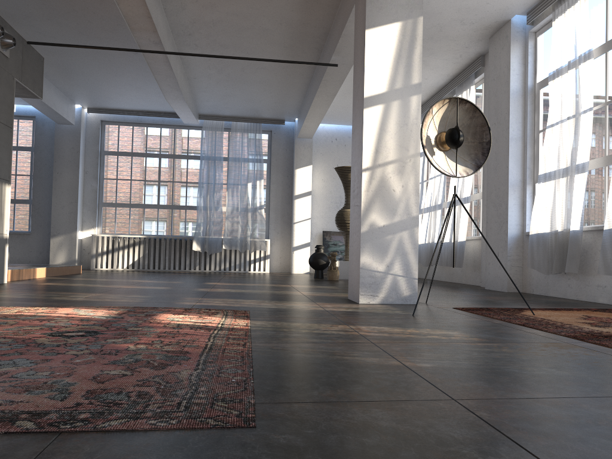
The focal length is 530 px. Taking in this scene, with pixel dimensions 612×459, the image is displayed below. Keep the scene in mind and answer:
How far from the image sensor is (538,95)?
7.53m

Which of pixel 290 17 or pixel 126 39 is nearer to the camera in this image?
pixel 290 17

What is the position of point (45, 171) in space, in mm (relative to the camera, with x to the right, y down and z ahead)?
(-6992, -1711, 13080)

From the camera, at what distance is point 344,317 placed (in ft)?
12.8

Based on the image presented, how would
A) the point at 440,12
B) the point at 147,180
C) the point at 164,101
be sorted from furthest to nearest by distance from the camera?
1. the point at 147,180
2. the point at 164,101
3. the point at 440,12

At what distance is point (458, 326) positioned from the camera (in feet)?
11.7

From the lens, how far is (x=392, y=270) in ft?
17.0

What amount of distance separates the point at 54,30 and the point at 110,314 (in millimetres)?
6891

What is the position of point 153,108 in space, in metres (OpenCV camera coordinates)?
(-4.27, -3.24, 12.93)

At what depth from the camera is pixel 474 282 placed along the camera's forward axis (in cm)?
948

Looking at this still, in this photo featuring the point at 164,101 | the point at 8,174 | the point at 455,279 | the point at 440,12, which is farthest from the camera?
the point at 164,101

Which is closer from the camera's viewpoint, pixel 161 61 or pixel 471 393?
pixel 471 393

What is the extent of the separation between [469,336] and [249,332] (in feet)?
4.20

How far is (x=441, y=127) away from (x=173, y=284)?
445cm

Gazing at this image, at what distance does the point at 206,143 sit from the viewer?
44.1 feet

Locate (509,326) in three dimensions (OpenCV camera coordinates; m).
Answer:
(1.24, 0.58, 3.64)

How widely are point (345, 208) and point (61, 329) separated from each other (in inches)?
328

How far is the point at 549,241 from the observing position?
672 centimetres

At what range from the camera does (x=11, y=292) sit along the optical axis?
5.45 m

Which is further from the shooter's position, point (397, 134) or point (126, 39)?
point (126, 39)

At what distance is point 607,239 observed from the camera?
5518mm

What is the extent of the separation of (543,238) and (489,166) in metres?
1.84

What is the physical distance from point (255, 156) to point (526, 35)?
7693 mm
